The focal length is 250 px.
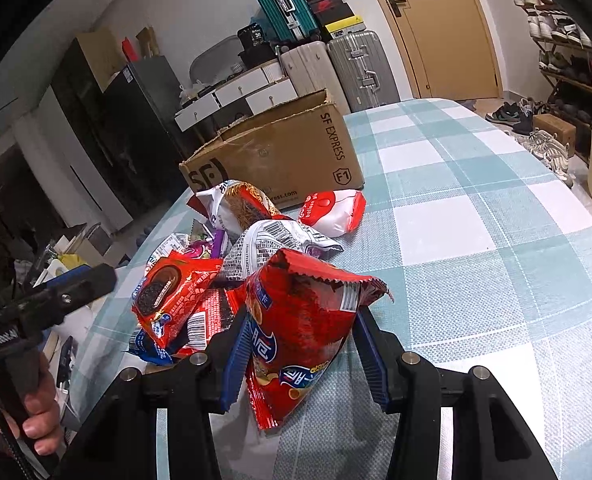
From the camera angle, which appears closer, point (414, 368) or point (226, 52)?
point (414, 368)

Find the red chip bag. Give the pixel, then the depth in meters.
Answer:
(300, 335), 0.095 meters

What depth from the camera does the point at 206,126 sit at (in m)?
2.044

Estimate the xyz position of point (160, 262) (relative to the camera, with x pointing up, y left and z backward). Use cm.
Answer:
(-1.8, 11.2, -18.3)

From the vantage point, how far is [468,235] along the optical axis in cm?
16.4

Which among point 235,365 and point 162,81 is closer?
point 235,365

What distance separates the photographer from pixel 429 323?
13.3cm

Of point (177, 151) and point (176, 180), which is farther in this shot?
point (176, 180)

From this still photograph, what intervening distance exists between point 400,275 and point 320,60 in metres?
1.725

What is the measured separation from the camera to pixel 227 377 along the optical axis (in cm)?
6.7

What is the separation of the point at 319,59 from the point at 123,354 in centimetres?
180.9

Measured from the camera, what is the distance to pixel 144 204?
266.1cm

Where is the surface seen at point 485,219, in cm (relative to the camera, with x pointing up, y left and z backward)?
(2.0, -16.1, -16.7)

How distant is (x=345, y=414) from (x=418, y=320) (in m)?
0.074

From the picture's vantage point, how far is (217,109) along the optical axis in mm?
1683

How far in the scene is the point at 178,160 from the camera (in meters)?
2.045

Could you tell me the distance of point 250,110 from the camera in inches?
73.37

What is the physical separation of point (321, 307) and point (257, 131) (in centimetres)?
20.9
